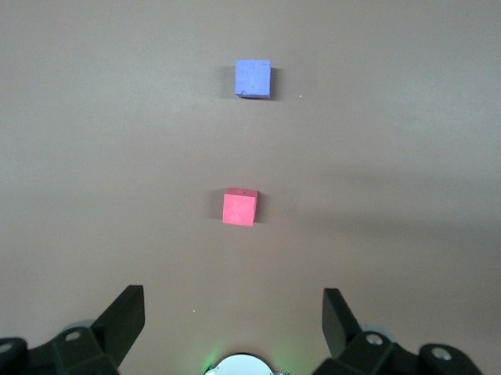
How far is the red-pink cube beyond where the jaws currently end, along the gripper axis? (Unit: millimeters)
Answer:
Approximately 418 mm
